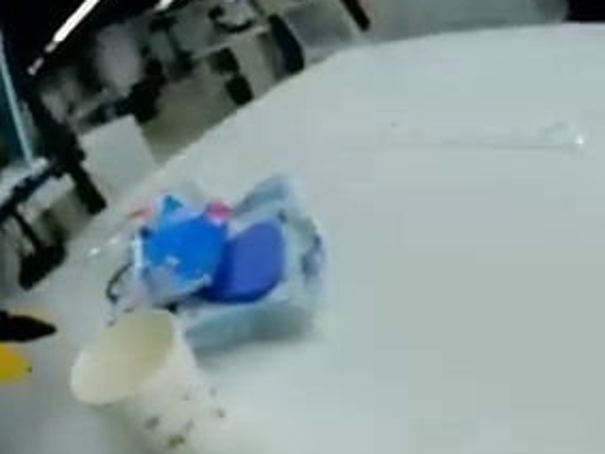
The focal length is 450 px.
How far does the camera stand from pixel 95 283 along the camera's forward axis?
52.6 cm

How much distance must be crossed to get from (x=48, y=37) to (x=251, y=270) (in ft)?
17.387

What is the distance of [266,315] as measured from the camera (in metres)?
0.303

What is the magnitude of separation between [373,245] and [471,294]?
0.104m

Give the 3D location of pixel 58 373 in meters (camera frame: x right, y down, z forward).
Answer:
(-0.243, 0.137, 0.385)

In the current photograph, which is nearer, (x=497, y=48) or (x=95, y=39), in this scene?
(x=497, y=48)

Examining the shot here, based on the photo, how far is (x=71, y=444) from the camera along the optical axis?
291 mm

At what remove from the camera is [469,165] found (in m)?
0.407

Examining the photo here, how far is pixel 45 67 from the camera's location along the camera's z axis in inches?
172.84

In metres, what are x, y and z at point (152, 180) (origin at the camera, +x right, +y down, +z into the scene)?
(-0.275, -0.091, 0.811)

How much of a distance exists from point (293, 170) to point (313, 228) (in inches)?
7.06

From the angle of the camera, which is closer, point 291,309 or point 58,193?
point 291,309

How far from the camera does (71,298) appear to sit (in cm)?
52.2

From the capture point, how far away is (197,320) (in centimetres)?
34.2

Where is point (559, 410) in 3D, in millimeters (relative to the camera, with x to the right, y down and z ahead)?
(125, 83, 180)

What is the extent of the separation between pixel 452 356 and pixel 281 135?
0.524m

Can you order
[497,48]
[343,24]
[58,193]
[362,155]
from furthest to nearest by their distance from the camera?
[343,24], [58,193], [497,48], [362,155]

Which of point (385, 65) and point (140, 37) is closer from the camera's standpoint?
point (385, 65)

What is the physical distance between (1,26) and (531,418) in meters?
0.866

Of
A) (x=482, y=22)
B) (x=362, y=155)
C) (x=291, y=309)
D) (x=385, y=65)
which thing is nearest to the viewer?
(x=291, y=309)

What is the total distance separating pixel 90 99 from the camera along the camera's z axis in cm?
469.4

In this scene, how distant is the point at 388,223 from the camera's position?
1.236 feet

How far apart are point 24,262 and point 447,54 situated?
843 millimetres
